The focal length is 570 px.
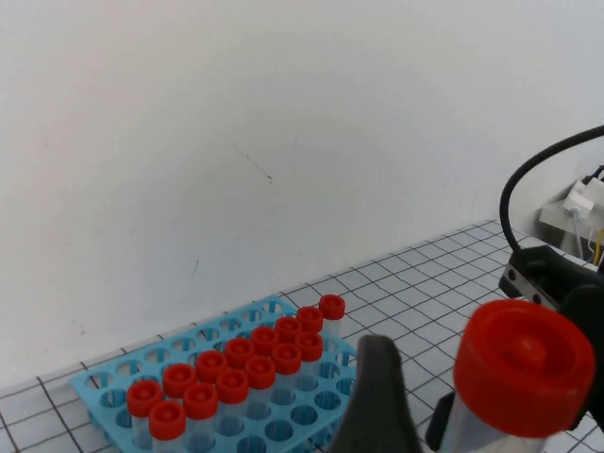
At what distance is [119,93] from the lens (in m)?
0.579

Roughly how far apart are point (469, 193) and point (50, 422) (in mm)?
776

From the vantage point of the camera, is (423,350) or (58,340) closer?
(58,340)

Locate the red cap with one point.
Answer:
(524, 366)

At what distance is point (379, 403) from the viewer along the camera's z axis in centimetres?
8.5

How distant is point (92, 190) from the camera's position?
1.994ft

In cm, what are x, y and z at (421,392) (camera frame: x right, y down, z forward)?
(13.9, 19.0, 68.6)

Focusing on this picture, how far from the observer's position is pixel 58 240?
610 mm

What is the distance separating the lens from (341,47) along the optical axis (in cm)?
72.7

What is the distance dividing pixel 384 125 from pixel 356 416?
30.98 inches

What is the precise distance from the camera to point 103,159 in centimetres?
60.0

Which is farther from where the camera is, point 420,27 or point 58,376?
point 420,27

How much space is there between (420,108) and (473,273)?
295mm

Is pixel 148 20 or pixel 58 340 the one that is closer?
pixel 148 20

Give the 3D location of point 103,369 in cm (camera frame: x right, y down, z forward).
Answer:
(-21.7, 14.8, 62.4)

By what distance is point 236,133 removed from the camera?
26.90 inches

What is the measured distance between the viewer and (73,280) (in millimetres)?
642
